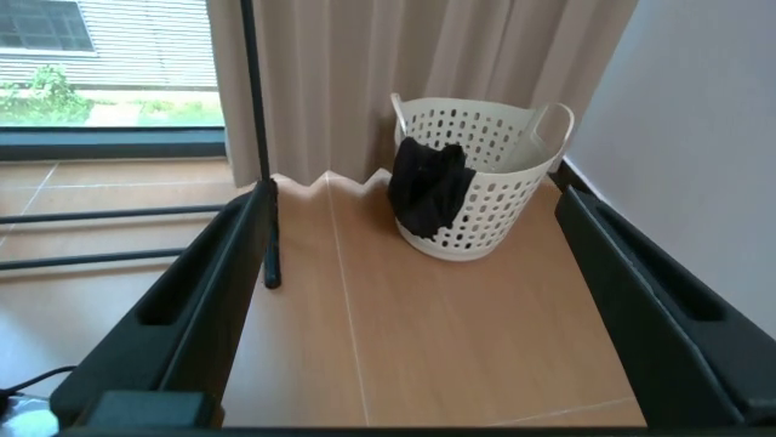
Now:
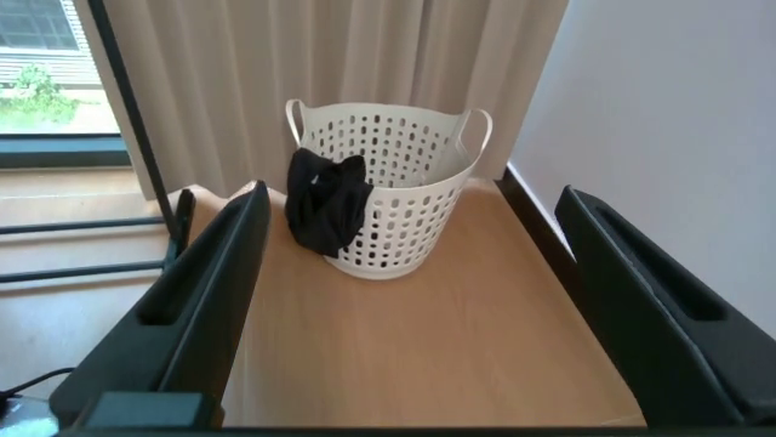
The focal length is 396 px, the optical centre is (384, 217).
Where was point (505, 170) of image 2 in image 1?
[560, 163]
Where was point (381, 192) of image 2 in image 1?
[481, 177]
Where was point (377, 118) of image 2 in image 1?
[454, 112]
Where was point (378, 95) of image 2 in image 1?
[455, 91]
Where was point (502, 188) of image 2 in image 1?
[557, 181]
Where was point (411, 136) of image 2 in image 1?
[484, 129]
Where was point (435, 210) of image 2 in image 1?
[522, 195]
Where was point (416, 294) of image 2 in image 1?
[494, 275]
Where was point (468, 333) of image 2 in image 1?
[547, 310]
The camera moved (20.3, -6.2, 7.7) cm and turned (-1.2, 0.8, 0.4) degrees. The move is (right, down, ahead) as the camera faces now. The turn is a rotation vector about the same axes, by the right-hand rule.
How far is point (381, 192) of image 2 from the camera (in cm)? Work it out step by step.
In image 1: (481, 177)
Lens distortion: small
Without the rotation = (481, 177) rotated by (1.2, -0.8, -0.4) degrees = (475, 168)
Shift in x = 475 − 381 = 94 px
Pixels from centre = 475 − 384 = 91 px
Depth = (focal length × move right − pixels from centre × move ahead) / shift = (396 × 20.3 − 91 × 7.7) / 94 = (8038.8 − 700.7) / 94 = 7338.1 / 94 = 78.1 cm
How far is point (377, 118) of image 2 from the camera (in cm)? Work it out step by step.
In image 1: (454, 112)
Lens distortion: small
Without the rotation = (454, 112) rotated by (1.2, -0.8, -0.4) degrees = (448, 103)
Shift in x = 448 − 377 = 71 px
Pixels from centre = 448 − 384 = 64 px
Depth = (focal length × move right − pixels from centre × move ahead) / shift = (396 × 20.3 − 64 × 7.7) / 71 = (8038.8 − 492.8) / 71 = 7546 / 71 = 106.3 cm
